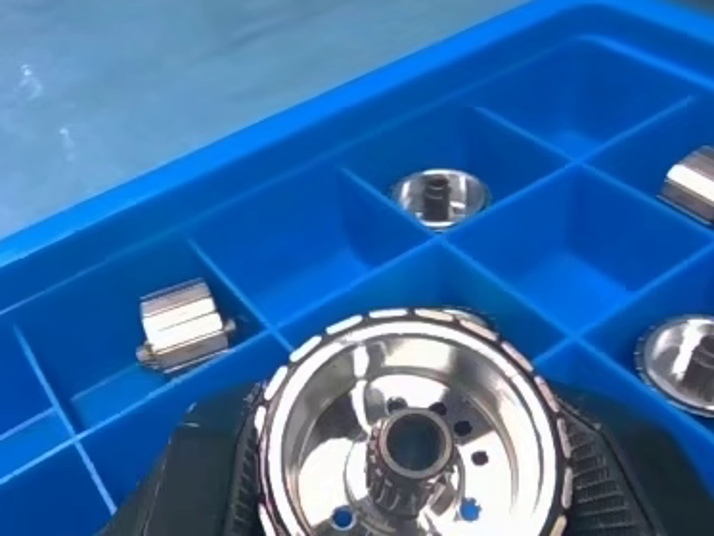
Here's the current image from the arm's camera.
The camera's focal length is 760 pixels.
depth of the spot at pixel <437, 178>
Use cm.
23.9 centimeters.
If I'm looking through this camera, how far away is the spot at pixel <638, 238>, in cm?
21.9 centimeters.
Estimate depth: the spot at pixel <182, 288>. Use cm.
20.6 centimeters.
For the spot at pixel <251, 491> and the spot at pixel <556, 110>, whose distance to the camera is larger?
The spot at pixel <556, 110>.
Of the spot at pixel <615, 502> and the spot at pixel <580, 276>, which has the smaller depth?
The spot at pixel <615, 502>.
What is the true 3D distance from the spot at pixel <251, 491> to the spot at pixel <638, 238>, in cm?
16.8 centimeters.
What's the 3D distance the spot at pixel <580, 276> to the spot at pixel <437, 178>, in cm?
5.3 centimeters.
